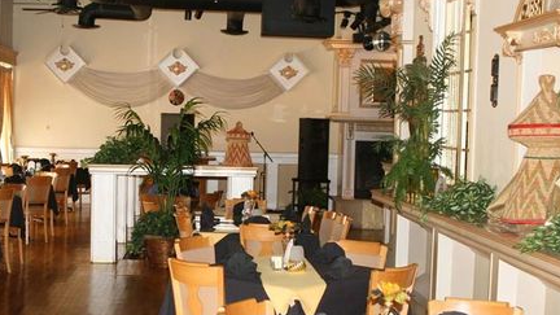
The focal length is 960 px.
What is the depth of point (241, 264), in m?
5.23
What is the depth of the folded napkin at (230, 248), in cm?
667.6
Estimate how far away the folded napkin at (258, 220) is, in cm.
761.7
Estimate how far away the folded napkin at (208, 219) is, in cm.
846.5
